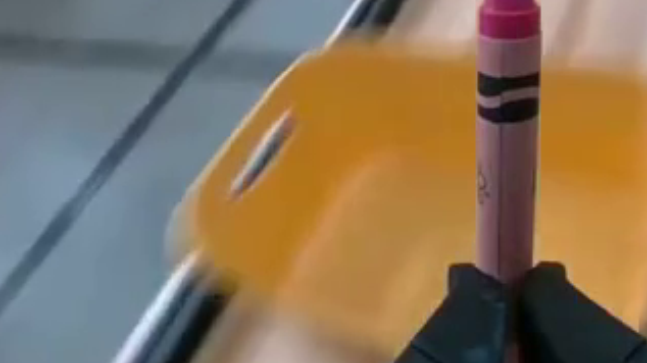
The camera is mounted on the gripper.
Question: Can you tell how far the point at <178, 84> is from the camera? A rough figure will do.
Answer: ~7 feet.

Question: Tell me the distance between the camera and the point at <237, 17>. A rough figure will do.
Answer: ~8 feet.

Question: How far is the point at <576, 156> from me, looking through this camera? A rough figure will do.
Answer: ~1 foot.

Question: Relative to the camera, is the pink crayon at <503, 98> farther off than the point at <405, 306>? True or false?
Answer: False.

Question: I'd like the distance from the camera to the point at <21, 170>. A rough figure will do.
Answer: ~7 feet.

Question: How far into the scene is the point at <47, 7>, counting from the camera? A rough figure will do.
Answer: ~9 feet.

